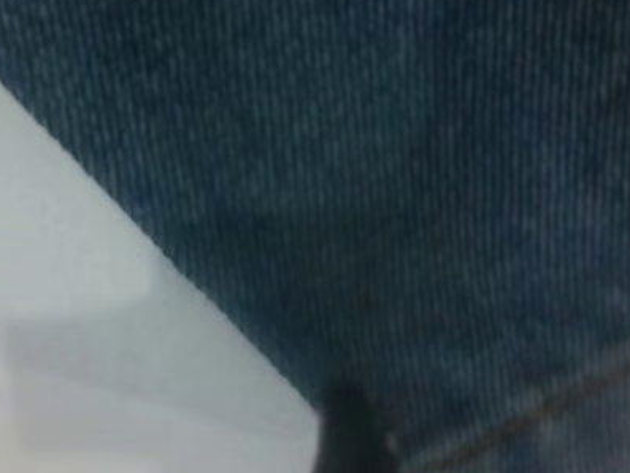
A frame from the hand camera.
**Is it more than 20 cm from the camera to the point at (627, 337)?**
No

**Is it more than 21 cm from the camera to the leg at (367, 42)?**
No

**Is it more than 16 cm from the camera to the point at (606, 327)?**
No

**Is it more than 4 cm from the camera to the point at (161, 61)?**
Yes

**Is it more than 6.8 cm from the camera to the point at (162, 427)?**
Yes

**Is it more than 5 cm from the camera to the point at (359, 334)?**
Yes

